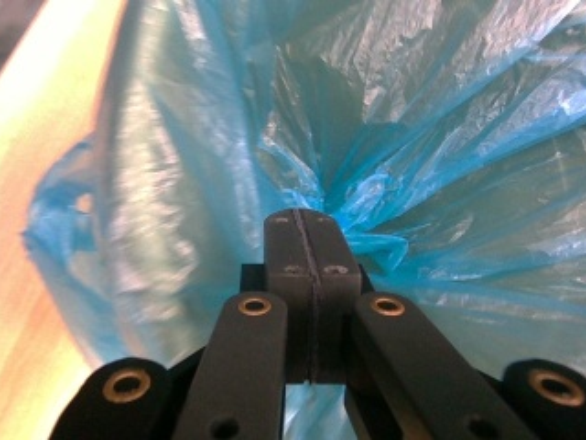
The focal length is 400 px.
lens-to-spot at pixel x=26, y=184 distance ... 242 mm
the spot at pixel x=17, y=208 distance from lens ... 238 mm
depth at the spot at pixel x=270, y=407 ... 50 mm
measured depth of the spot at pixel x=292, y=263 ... 86 mm
